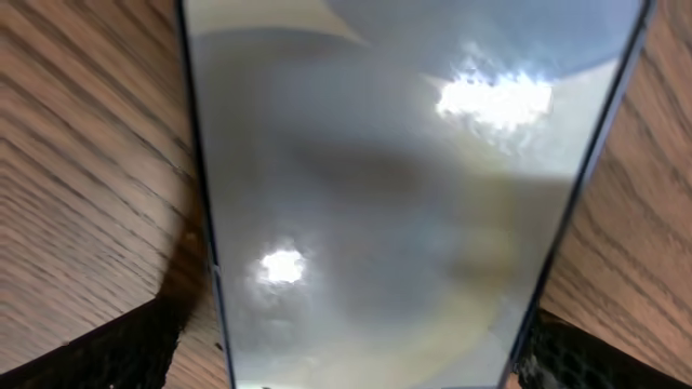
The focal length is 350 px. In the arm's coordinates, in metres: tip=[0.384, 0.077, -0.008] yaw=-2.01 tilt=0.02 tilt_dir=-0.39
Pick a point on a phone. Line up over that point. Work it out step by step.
Phone: at (402, 118)
Spot straight below the gripper: (343, 319)
Gap right in the image ≈ 0.011 m
Gap up in the image ≈ 0.056 m
Image right, in the arm's axes = (cos(yaw), sin(yaw)) = (cos(-2.01), sin(-2.01)) = (-0.425, -0.905)
Image up, in the arm's axes = (-sin(yaw), cos(yaw)) = (0.905, -0.425)
Move = gap right × image right + gap up × image up = 0.011 × (-0.425, -0.905) + 0.056 × (0.905, -0.425) = (0.046, -0.034) m
Target = tip + move = (0.384, 0.077) + (0.046, -0.034) = (0.430, 0.043) m
Distance to move = √(0.046² + (-0.034)²) = 0.057 m
Lined up before moving (within 0.02 m)? 0.057 ≥ 0.02, so no
